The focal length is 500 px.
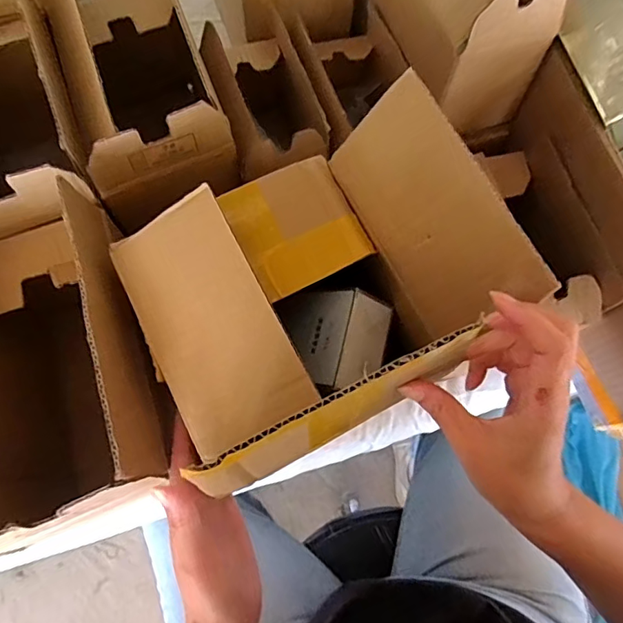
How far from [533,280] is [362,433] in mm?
295

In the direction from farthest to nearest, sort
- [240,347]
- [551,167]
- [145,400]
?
[551,167]
[145,400]
[240,347]

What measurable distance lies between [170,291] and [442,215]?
0.618 ft

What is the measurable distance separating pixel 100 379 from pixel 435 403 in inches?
8.26

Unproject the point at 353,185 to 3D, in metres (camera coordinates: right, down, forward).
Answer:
(0.031, -0.094, 0.371)

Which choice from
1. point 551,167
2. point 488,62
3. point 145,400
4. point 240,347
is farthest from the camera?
point 551,167

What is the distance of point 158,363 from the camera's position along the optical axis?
340 millimetres

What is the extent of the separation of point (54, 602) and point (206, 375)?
1001 millimetres

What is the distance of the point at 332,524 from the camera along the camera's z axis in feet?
2.124

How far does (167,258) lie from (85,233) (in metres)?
0.079

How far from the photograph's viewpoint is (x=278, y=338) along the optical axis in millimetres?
308

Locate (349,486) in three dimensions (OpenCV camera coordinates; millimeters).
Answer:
(84, 387, 1108)

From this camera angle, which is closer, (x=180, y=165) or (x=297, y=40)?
(x=180, y=165)

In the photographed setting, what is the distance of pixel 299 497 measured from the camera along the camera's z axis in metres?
1.102

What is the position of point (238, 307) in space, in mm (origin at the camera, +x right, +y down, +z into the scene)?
(-47, -2, 318)

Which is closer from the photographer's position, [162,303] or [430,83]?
[162,303]

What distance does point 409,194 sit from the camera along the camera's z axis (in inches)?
13.26

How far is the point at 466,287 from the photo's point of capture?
13.01 inches

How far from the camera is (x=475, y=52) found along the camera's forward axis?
40.5 centimetres

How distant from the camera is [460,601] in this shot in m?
0.424

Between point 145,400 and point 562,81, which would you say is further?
point 562,81

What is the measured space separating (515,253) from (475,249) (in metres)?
0.025

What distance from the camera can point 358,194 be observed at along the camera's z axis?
1.219 feet
